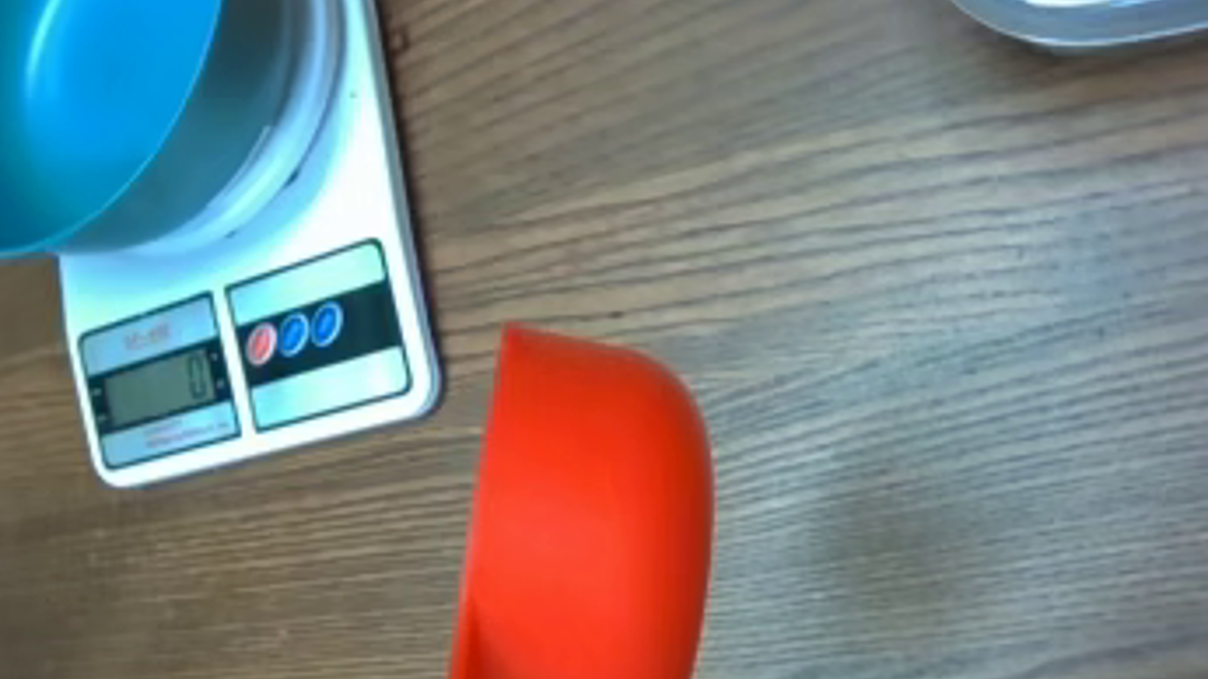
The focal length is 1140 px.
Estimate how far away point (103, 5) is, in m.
0.43
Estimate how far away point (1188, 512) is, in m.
0.30
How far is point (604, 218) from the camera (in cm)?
38.1
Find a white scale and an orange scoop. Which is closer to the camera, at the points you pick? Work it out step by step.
White scale: pixel (250, 327), depth ≈ 41.6 cm
Orange scoop: pixel (589, 516), depth ≈ 12.3 cm
Depths: 12.3 < 41.6
Closer: orange scoop
